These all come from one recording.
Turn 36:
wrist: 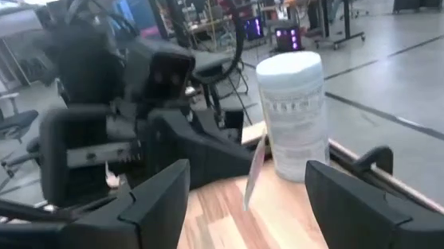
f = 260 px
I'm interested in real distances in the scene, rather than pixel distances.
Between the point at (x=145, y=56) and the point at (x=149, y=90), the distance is 1.1 in.
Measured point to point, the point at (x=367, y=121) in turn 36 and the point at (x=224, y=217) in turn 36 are 82.6 in apart.
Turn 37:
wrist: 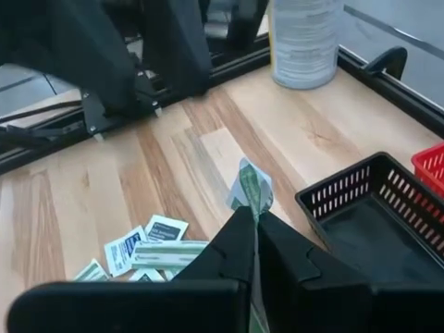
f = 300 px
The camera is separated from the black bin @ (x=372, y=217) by 12.8 in.
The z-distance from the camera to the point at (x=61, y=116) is 20.8 in.
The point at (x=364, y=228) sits 12.6 in from the camera.
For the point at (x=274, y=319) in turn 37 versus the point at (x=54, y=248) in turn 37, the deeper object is the point at (x=54, y=248) in turn 37.
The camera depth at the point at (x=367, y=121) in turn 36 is 84.6 in.
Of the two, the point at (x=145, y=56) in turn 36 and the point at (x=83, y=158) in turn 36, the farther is the point at (x=145, y=56) in turn 36.
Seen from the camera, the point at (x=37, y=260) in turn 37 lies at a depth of 14.4 in.
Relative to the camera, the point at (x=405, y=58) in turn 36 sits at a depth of 122.2 in.
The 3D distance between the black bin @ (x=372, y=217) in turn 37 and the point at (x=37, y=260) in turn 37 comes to 15.6 in.
